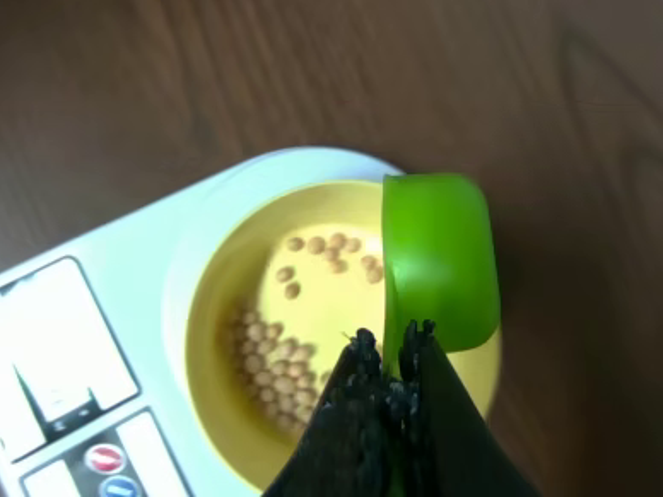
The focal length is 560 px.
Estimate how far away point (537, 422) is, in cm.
30.7
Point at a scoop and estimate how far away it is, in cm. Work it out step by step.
Pixel: (438, 238)
Opposite edges: (385, 273), (495, 271)
Apparent span = √((495 - 385)² + (273 - 271)²) = 110 px
Physical span ≈ 2.3 cm
Depth = focal length × physical span / apparent span = 560 × 2.3 / 110 = 11.7 cm
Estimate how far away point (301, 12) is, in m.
0.320
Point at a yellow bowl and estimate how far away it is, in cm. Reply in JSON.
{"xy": [323, 209], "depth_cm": 23.2}
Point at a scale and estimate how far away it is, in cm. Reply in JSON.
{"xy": [62, 335], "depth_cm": 23.4}
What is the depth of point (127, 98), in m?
0.282
